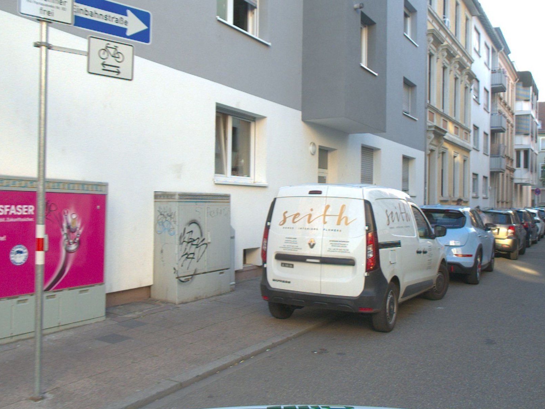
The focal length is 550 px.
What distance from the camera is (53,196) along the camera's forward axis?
242 inches

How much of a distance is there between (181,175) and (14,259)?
336cm

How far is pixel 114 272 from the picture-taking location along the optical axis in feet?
24.9

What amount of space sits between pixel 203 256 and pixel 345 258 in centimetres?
285

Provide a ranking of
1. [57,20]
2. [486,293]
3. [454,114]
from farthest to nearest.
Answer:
1. [454,114]
2. [486,293]
3. [57,20]

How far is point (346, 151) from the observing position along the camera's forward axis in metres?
14.7

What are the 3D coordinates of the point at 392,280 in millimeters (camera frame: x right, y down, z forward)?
(1455, 878, 6672)

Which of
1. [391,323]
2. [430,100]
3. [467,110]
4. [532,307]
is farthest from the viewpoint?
[467,110]

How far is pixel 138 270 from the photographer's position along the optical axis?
794 centimetres

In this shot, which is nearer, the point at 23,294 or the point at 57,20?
the point at 57,20

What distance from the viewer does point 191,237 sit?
326 inches

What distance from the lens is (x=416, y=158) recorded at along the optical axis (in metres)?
20.8

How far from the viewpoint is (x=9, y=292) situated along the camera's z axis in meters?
5.69

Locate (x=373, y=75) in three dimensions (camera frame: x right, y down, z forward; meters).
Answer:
(2.48, -3.02, 13.45)

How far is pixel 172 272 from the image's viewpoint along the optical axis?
812 centimetres

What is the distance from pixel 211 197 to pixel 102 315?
2.62m

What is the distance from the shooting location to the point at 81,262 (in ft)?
21.4

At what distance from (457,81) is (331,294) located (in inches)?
943

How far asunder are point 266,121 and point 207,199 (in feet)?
10.1

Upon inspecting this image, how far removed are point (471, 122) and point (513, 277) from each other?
20.5m

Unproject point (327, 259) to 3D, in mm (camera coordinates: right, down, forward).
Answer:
(664, 634, 6673)

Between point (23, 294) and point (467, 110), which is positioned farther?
point (467, 110)

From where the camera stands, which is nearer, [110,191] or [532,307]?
[110,191]
